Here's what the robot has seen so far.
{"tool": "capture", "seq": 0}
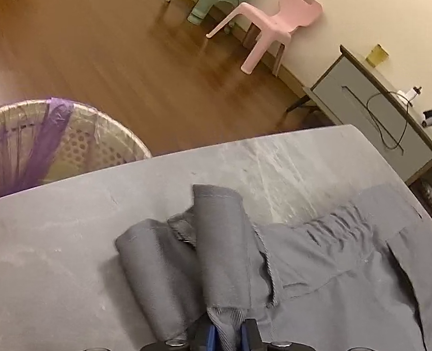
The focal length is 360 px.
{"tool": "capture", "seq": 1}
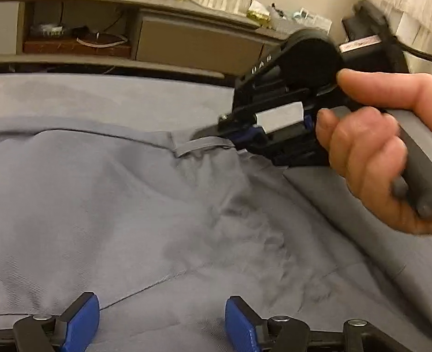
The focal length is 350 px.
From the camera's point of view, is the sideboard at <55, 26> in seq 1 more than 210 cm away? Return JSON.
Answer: {"answer": false}
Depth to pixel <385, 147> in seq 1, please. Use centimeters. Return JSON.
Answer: {"answer_cm": 17.9}
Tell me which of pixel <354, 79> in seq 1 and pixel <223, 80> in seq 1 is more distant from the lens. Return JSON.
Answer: {"answer": "pixel <223, 80> in seq 1"}
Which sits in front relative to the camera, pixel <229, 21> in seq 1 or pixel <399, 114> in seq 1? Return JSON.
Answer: {"answer": "pixel <399, 114> in seq 1"}
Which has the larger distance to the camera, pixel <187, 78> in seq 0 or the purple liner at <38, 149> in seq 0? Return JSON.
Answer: {"answer": "pixel <187, 78> in seq 0"}
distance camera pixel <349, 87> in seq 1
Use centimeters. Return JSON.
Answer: {"answer_cm": 19.4}
